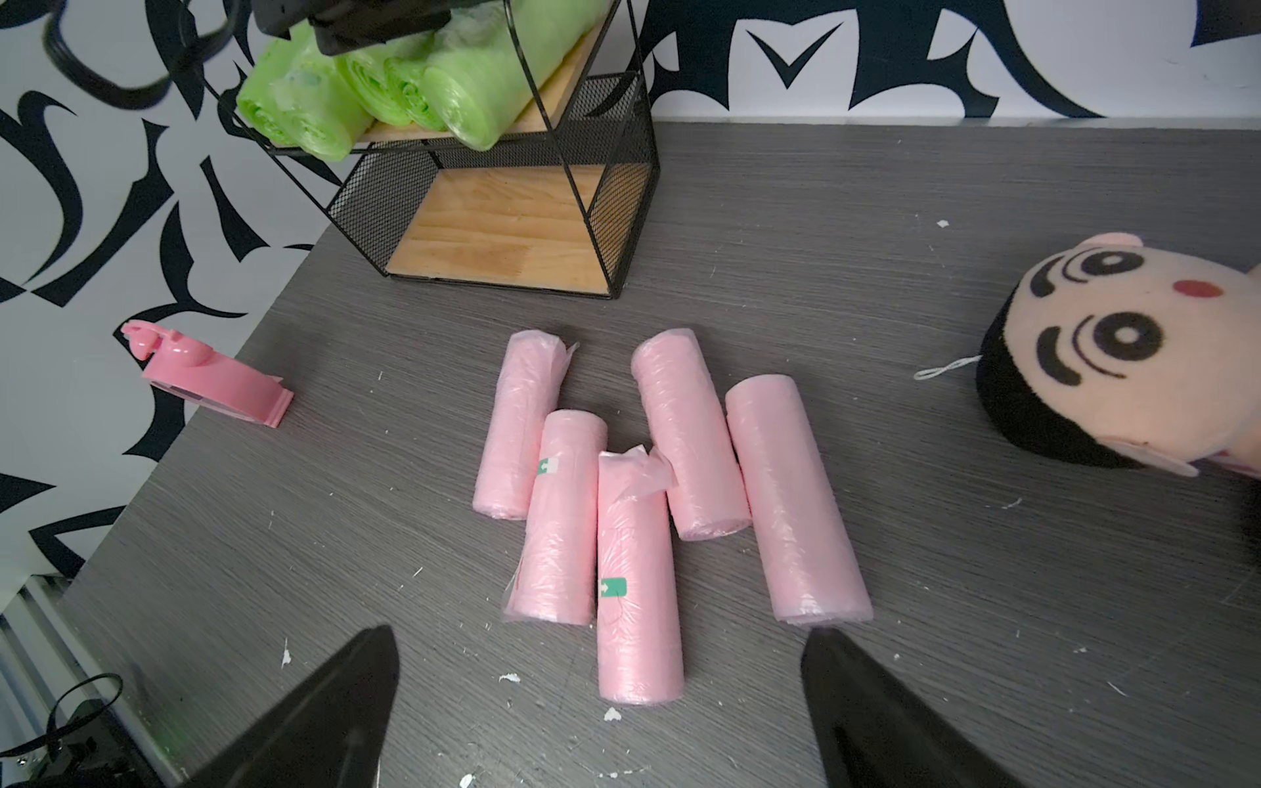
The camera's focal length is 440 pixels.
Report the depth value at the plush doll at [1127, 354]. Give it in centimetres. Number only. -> 20.0
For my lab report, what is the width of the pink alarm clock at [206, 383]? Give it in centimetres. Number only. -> 5.4
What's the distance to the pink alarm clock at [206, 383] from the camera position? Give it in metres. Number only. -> 0.410
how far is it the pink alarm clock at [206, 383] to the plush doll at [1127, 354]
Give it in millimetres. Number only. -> 643
